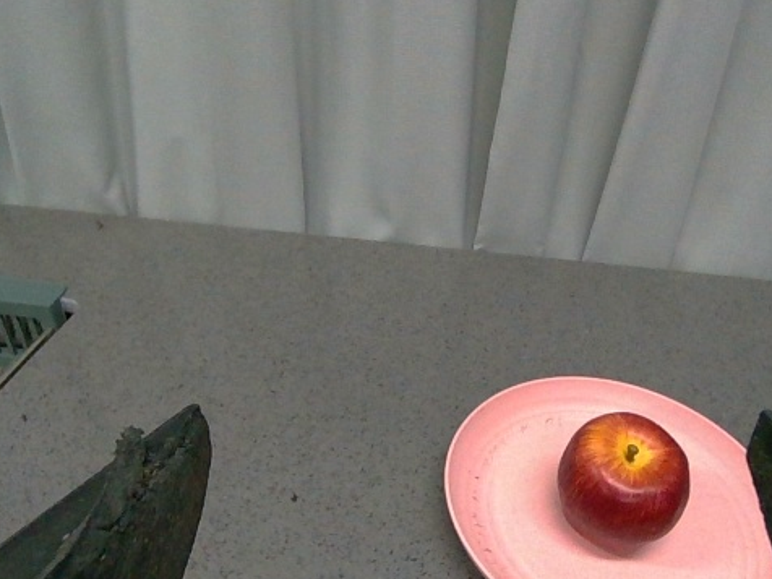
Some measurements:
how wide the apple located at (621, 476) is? 8 centimetres, roughly.
